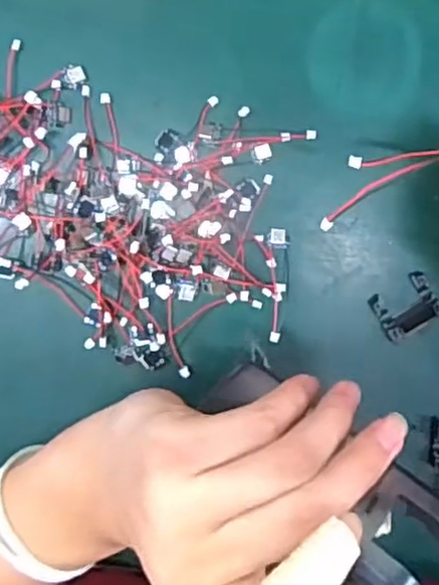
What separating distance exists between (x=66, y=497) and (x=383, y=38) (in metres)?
0.280

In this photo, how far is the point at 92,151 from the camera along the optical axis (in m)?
0.358

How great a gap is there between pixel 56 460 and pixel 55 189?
0.141m

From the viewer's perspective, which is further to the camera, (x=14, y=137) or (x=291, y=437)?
(x=14, y=137)

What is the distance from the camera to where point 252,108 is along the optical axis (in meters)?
0.355

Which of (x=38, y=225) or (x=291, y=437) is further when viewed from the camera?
(x=38, y=225)

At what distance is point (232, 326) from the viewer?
37.4 cm

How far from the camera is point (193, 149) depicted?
0.358 meters

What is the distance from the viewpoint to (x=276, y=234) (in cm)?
36.5

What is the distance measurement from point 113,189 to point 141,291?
57 mm

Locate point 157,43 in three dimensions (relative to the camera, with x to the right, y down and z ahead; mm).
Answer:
(-34, -137, 355)

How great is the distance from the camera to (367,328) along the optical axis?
1.220 ft

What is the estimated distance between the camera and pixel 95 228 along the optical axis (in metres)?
0.362

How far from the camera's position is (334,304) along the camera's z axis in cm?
37.2

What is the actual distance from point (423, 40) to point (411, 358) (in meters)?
0.183

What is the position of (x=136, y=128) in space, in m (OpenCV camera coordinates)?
(-0.044, -0.090, 0.359)

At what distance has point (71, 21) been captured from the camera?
355 mm

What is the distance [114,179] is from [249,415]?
0.169m

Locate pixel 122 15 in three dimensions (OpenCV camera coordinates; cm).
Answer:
(-5.3, -15.1, 35.4)

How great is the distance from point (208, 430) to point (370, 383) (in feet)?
0.527

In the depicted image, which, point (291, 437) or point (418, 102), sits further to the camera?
point (418, 102)
